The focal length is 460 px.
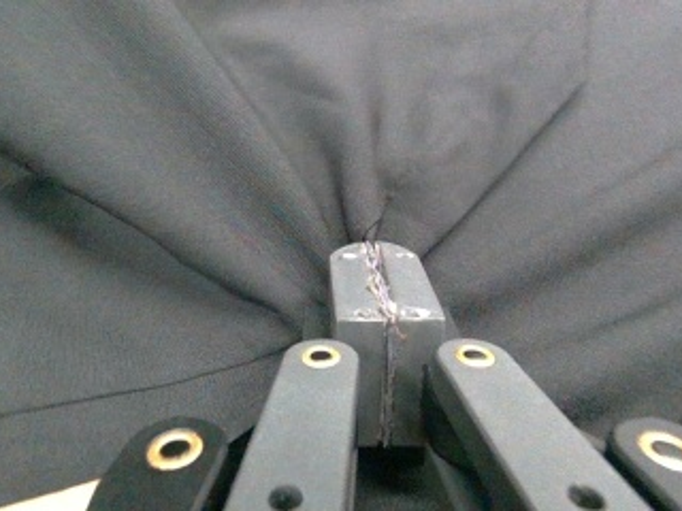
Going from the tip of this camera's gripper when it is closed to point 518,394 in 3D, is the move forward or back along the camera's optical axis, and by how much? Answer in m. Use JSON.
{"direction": "back", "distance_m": 0.050}

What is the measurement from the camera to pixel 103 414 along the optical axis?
3.73 inches

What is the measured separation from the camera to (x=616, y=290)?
119 mm

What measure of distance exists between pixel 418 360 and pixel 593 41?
162 millimetres

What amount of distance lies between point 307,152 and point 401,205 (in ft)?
0.119

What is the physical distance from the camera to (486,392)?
6.3 cm

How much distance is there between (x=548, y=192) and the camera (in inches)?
5.42

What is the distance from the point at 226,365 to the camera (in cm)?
10.3

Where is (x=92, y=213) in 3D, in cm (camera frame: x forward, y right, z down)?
(12.4, -6.7, -1.1)

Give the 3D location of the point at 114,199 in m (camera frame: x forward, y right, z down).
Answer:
(0.113, -0.056, -0.014)

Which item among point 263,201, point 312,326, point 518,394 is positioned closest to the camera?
point 518,394

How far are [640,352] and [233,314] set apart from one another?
9.5cm

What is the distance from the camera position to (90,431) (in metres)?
0.092

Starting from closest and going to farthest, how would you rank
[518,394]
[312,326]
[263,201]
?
[518,394], [312,326], [263,201]

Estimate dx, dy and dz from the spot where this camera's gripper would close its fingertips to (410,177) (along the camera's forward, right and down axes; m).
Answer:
(0.026, 0.014, -0.030)

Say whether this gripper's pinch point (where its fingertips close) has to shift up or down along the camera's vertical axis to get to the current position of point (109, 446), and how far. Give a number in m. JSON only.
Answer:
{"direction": "down", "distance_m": 0.032}

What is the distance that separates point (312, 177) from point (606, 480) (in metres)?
0.110

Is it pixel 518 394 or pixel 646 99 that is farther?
pixel 646 99

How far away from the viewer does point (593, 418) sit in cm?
10.0

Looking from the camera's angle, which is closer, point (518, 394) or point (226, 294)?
point (518, 394)

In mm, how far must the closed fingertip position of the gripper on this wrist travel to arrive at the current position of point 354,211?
25

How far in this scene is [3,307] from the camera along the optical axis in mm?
106

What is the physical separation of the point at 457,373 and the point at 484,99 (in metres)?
0.124

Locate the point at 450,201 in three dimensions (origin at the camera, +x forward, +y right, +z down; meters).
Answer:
(0.135, 0.032, -0.016)

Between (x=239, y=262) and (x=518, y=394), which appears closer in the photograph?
(x=518, y=394)

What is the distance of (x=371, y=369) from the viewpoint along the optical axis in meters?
0.077

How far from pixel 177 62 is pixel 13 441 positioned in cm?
10.1
